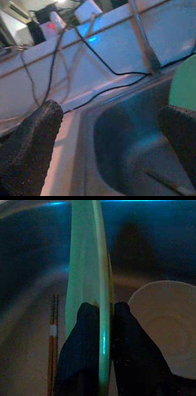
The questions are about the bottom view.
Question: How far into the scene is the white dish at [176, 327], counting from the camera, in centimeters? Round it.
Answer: Looks like 31 centimeters.

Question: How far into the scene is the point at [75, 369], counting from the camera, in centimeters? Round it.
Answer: Looks like 6 centimeters.

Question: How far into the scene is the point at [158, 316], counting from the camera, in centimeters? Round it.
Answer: Looks like 32 centimeters.

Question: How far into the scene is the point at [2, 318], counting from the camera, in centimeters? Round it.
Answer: Looks like 32 centimeters.

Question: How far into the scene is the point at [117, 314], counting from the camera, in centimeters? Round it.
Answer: Looks like 8 centimeters.

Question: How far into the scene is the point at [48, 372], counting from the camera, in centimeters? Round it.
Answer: Looks like 27 centimeters.

